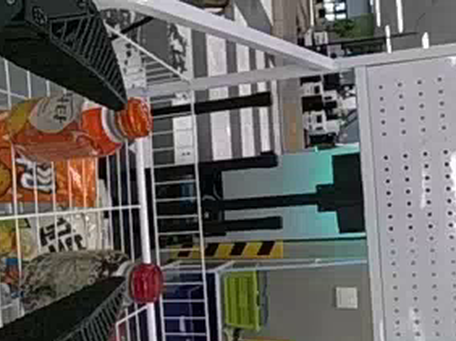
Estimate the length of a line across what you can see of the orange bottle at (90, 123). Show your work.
Actual span ≈ 13.2 cm
Opposite edges: (9, 133), (151, 117)
Span in the image = √((151 - 9)² + (133 - 117)²) = 143 px
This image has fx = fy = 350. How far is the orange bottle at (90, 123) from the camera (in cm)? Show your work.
Distance from the camera = focal length · actual span / span in the image = 350 · 13.2 / 143 = 32.3 cm
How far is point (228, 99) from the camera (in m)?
1.725
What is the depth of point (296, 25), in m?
7.550
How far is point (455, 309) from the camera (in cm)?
45.7
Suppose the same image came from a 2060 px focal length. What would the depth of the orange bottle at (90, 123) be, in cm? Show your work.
Distance from the camera = focal length · actual span / span in the image = 2060 · 13.2 / 143 = 190.2 cm
